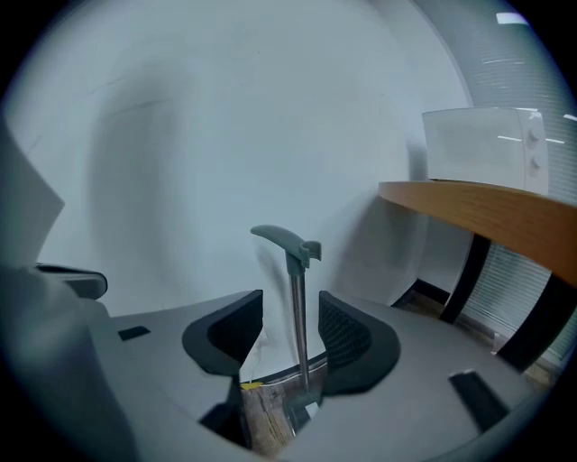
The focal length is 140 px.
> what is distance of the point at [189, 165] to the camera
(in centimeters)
17.9
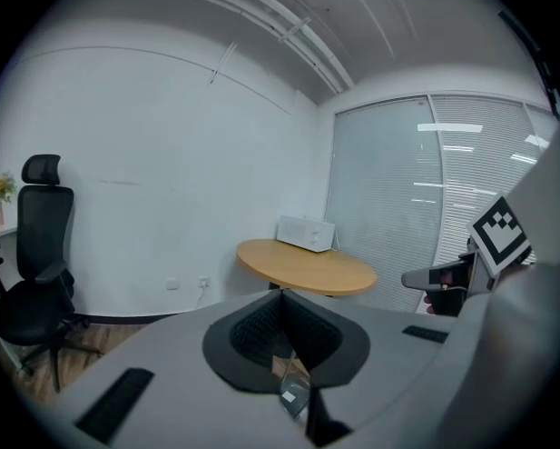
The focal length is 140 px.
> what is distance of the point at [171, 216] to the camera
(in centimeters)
79.0
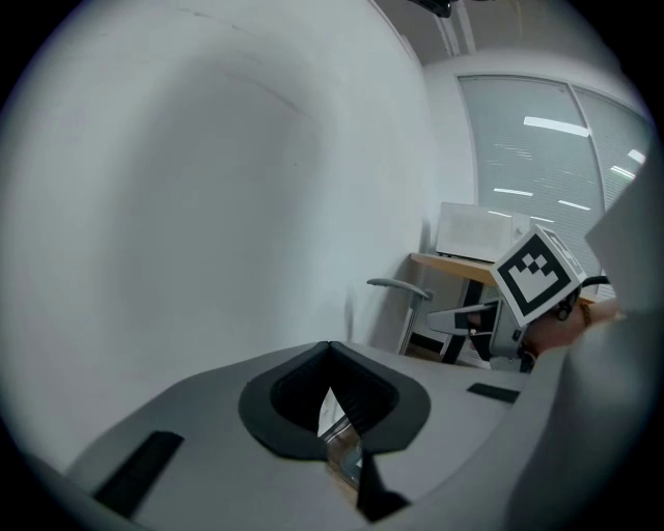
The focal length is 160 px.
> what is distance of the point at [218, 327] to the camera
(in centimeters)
15.7
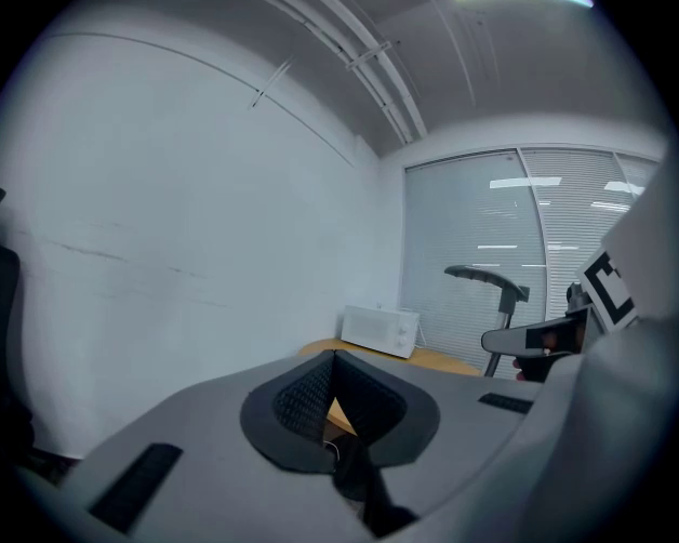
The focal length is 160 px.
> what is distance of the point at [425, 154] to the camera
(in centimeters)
131.1
